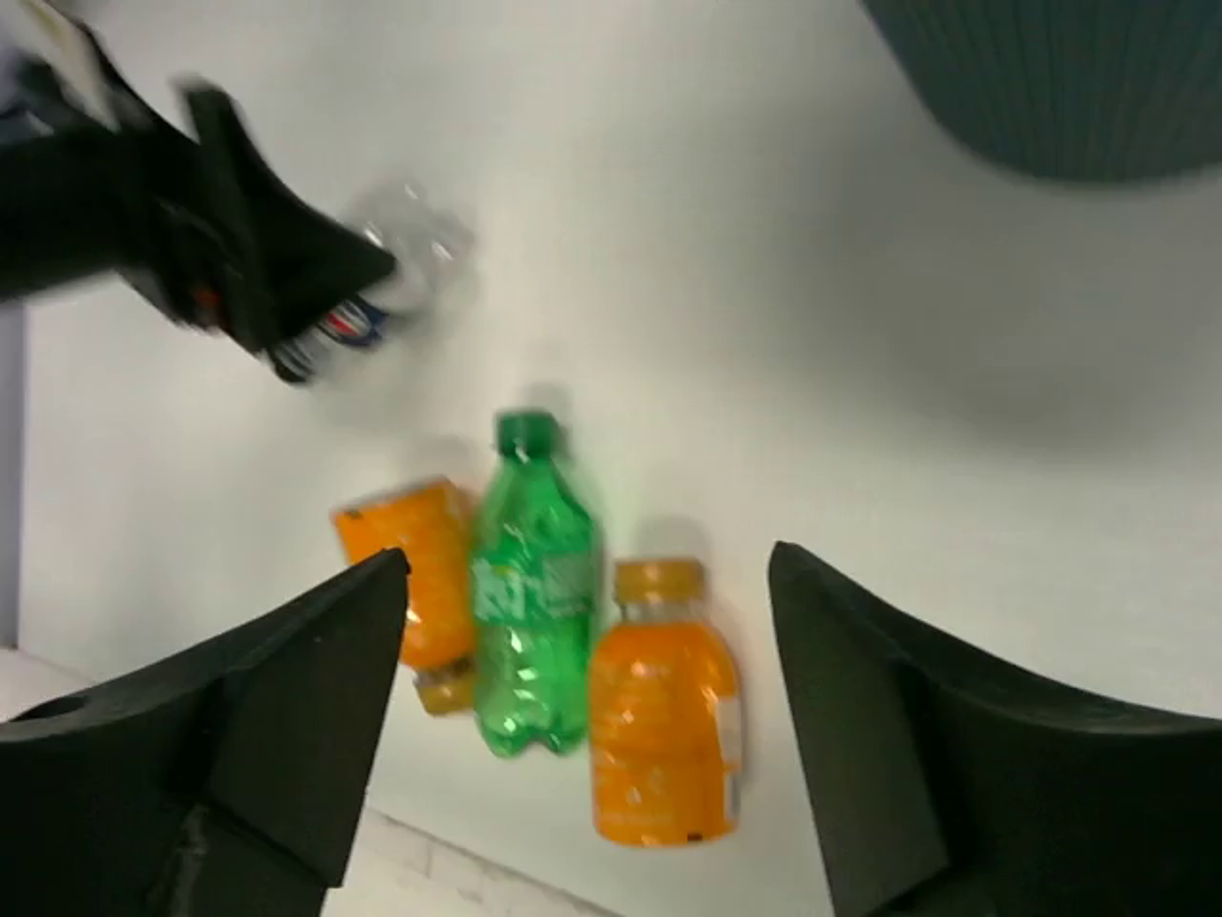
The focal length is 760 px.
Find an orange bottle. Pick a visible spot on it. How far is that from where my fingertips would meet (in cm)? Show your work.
Where the fingertips would meet: pixel (588, 562), depth ~ 14.9 cm
Orange bottle: pixel (663, 679), depth ~ 30.8 cm
Ahead = object depth - fingertip depth = 30.8 - 14.9 = 15.9 cm
Right of the fingertips ~ 2.5 cm
Down from the fingertips ~ 6.9 cm
Distance = sqrt(ahead**2 + right**2 + down**2) = sqrt(15.9**2 + 2.5**2 + 6.9**2) = 17.5 cm
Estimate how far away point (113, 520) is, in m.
0.61
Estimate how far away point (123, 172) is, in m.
0.27
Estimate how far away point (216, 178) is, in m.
0.26
